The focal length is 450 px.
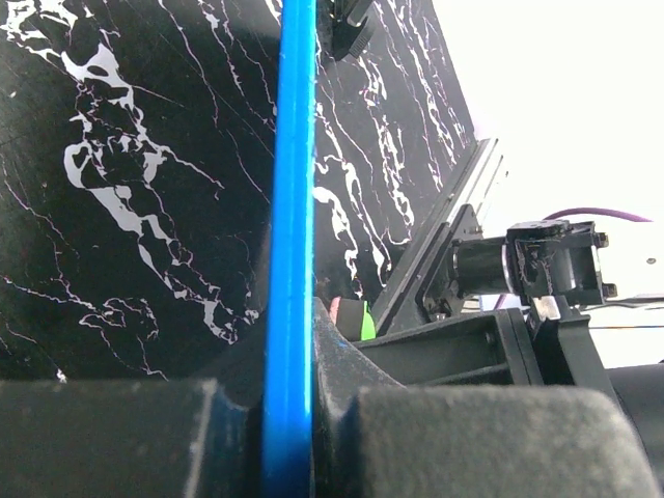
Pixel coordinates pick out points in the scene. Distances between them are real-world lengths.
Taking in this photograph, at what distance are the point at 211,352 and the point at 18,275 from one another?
0.104 meters

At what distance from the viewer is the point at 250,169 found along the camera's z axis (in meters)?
0.285

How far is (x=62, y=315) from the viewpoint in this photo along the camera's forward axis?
0.602 feet

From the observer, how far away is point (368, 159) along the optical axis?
1.332 feet

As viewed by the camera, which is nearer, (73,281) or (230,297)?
(73,281)

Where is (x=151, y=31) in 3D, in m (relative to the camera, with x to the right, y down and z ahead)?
(-0.098, -0.118, 0.237)

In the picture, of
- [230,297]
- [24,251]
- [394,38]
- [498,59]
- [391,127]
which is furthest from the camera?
[498,59]

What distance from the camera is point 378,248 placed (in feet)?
1.309

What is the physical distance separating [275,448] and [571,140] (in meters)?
0.723

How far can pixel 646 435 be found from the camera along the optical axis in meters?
0.146

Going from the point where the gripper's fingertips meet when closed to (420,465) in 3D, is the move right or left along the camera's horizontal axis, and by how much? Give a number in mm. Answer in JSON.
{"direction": "right", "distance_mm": 19}

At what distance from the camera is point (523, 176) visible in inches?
28.71

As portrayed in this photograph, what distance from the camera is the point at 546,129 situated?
67.1 centimetres

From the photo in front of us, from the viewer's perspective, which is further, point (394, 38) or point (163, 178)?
point (394, 38)

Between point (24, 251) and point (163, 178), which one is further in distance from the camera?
point (163, 178)

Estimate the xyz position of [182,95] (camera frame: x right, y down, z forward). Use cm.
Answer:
(-8.5, -8.6, 24.8)

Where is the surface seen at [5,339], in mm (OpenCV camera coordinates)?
(-128, 36, 165)

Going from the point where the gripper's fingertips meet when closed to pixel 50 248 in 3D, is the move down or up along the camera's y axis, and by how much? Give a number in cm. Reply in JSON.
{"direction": "up", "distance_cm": 1.9}

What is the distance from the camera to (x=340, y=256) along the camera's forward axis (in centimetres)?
35.2

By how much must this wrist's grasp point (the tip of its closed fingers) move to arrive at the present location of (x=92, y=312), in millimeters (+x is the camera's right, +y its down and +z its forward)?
(-95, 10, 45)

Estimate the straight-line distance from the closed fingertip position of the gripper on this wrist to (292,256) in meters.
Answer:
0.092

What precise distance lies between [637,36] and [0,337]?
70.3cm

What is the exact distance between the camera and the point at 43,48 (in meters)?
0.190

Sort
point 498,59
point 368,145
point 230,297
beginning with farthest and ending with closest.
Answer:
point 498,59 > point 368,145 > point 230,297

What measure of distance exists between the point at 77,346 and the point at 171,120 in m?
0.127

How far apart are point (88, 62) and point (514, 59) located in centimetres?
59.1

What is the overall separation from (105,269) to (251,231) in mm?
98
